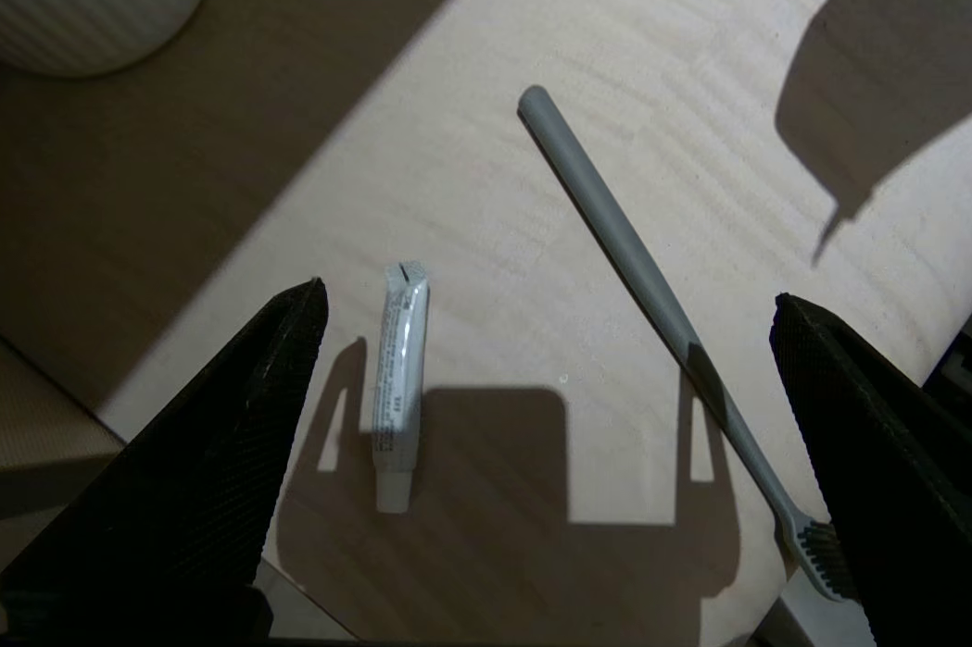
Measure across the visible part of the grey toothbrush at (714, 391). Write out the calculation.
True size: about 17.8 cm
Edges: (521, 97), (850, 597)
Size in the image = sqrt((850 - 521)^2 + (597 - 97)^2) = 599 px
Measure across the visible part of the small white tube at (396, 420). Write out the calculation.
True size: about 7.6 cm
Edges: (391, 513), (406, 262)
Size in the image = sqrt((406 - 391)^2 + (513 - 262)^2) = 251 px
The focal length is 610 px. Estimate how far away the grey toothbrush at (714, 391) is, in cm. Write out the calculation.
Distance from the camera = focal length * true size / size in the image = 610 * 17.8 / 599 = 18.1 cm
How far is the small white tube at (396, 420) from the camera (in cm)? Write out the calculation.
Distance from the camera = focal length * true size / size in the image = 610 * 7.6 / 251 = 18.5 cm
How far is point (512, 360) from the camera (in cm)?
19.2
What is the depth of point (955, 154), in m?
0.194
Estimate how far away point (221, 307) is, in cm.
20.0
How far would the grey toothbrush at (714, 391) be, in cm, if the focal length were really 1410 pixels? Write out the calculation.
Distance from the camera = focal length * true size / size in the image = 1410 * 17.8 / 599 = 41.9 cm
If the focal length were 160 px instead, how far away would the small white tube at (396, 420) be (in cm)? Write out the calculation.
Distance from the camera = focal length * true size / size in the image = 160 * 7.6 / 251 = 4.8 cm
